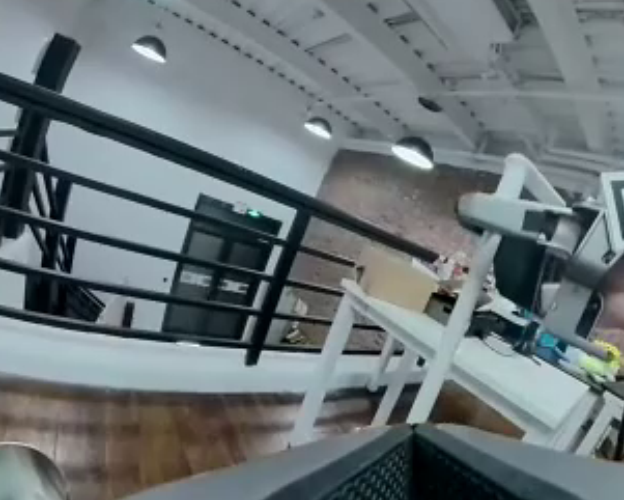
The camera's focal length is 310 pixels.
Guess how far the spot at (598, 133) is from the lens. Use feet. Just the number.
6.8
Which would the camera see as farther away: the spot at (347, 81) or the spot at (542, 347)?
spot at (347, 81)
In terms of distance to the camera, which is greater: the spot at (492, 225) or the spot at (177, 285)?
spot at (177, 285)
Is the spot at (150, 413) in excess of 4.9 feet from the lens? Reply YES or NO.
NO
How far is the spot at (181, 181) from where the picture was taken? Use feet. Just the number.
19.5
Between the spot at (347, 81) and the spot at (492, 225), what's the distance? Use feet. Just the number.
17.7
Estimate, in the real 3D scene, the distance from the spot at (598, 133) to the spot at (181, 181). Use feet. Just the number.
20.8
